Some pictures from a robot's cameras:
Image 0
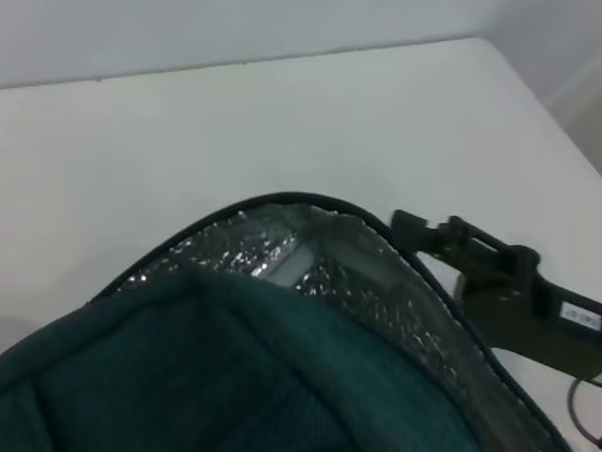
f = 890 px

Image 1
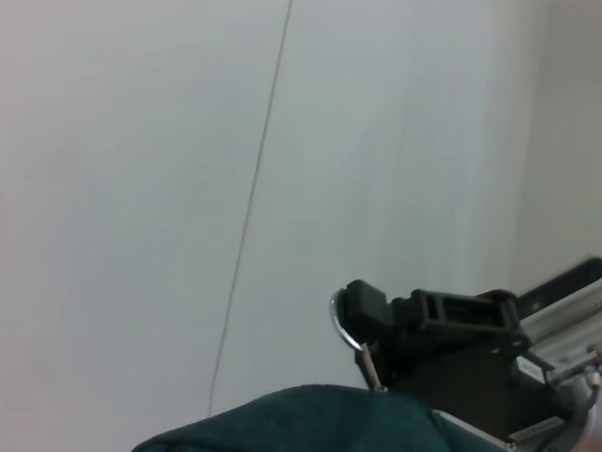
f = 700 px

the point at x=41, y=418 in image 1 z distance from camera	49.7 cm.
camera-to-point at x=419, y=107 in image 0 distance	72.7 cm.
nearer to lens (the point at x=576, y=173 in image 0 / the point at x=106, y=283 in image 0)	The point at x=106, y=283 in image 0.
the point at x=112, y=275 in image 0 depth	44.2 cm.
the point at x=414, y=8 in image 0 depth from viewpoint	71.0 cm.
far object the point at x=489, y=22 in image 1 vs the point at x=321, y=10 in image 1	The point at x=489, y=22 in image 1.
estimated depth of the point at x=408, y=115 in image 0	71.1 cm.
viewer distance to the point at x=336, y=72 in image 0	67.9 cm.
